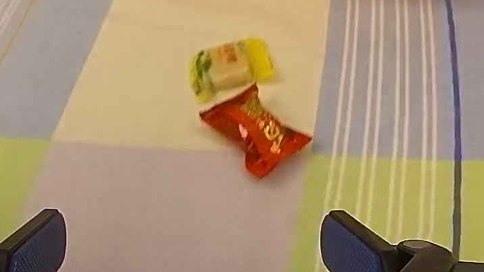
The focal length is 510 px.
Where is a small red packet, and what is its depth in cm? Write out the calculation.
Pixel: (241, 119)
Edges: (230, 99), (284, 160)
Apparent size = sqrt((284 - 230)**2 + (160 - 99)**2) = 81 px
Actual size ~ 4.0 cm
Distance from the camera = focal length * actual size / apparent size = 510 * 4.0 / 81 = 25.2 cm
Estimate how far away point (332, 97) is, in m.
0.257
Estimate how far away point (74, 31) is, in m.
0.338
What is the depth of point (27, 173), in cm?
27.9
